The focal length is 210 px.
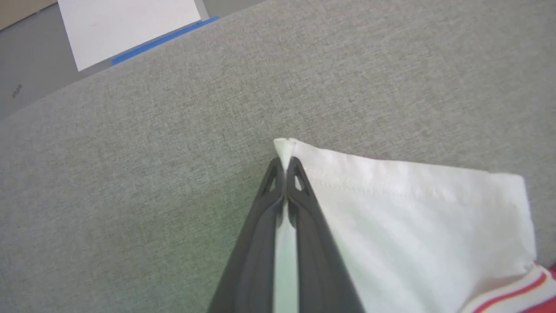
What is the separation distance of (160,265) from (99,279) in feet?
0.103

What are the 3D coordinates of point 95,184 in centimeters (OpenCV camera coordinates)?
(-9.2, 1.8, 10.6)

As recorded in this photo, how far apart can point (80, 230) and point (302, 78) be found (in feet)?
0.446

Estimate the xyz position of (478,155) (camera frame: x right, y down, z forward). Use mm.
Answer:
(100, 3, 101)

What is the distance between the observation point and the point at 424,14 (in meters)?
0.115

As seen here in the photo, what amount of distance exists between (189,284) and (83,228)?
0.196 feet

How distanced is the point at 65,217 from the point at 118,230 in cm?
3.0

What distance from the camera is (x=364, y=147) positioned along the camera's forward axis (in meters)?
0.105

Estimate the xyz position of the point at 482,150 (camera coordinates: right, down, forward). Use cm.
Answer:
(10.2, 0.1, 10.1)

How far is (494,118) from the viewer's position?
0.103 m

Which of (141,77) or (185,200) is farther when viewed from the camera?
(141,77)

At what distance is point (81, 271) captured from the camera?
100 mm

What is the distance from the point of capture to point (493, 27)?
4.42 inches

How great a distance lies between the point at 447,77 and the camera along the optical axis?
0.355ft

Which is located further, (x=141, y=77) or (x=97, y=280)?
(x=141, y=77)

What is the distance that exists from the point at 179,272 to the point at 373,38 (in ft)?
0.513

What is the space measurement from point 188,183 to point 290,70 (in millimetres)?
79

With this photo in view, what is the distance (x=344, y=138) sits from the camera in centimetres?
10.6

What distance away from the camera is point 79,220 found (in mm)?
103

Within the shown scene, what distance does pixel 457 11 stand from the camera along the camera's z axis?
115mm
